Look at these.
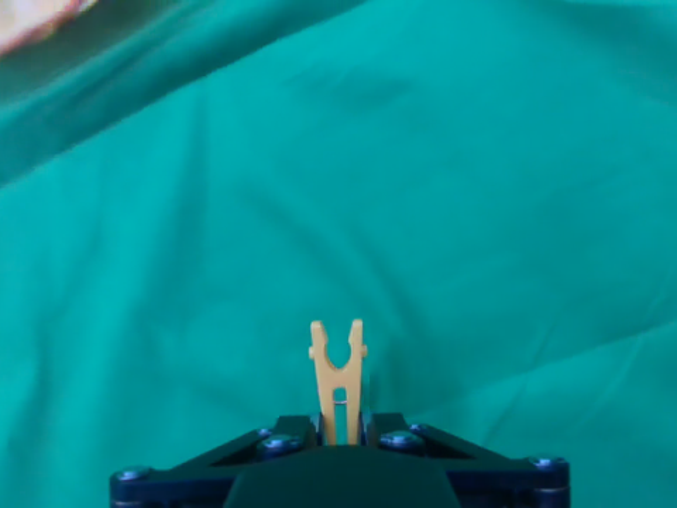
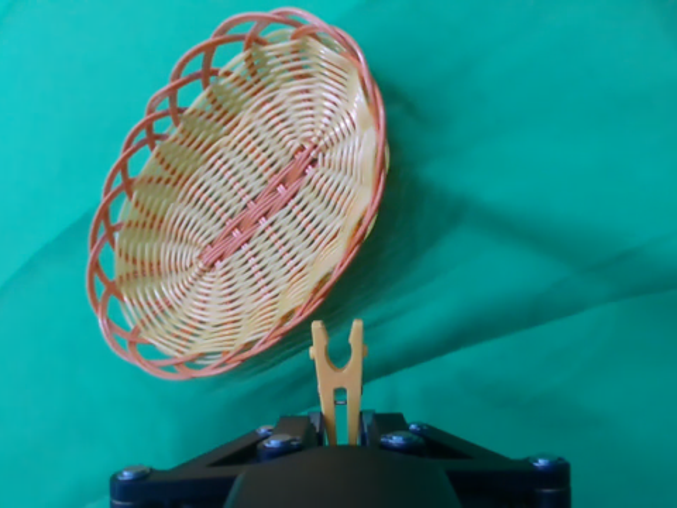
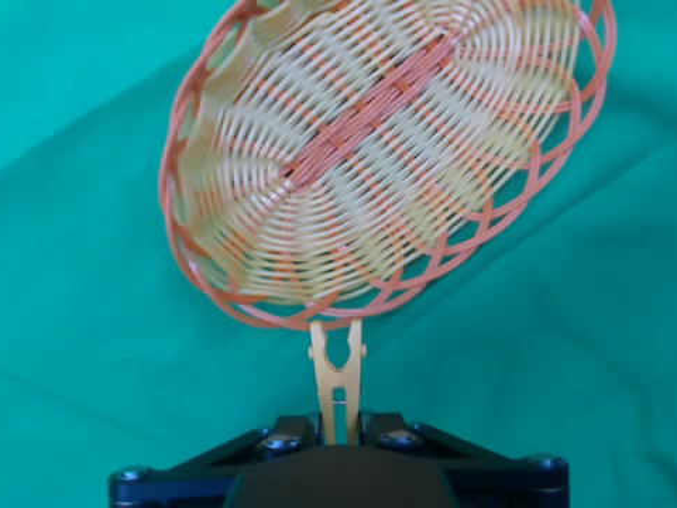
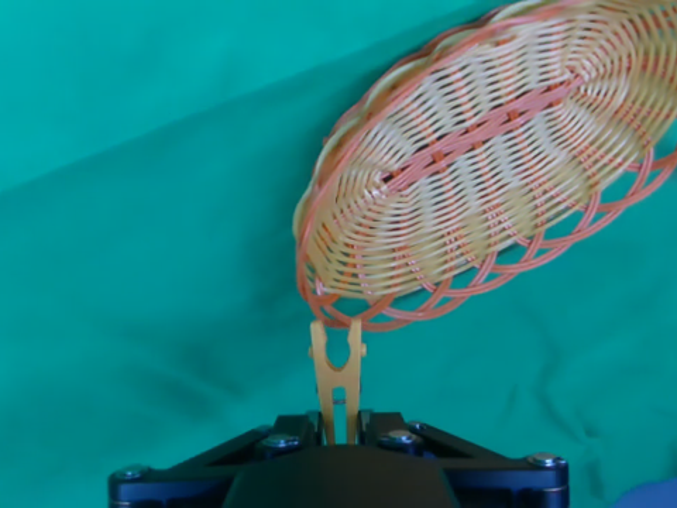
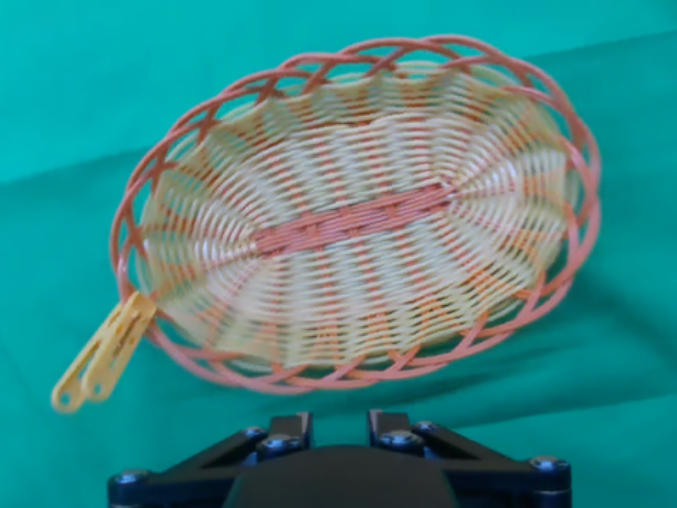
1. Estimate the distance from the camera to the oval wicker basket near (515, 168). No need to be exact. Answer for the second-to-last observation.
32 centimeters.
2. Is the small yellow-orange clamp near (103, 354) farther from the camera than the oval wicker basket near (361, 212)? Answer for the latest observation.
No.
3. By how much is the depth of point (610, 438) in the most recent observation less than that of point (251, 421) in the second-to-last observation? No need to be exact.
7 centimeters.
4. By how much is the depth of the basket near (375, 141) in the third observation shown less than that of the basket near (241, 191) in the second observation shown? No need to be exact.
6 centimeters.
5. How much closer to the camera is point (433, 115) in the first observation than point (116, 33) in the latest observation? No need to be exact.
5 centimeters.
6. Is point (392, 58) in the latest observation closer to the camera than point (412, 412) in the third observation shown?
Yes.
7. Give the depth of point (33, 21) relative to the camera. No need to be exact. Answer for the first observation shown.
29 centimeters.
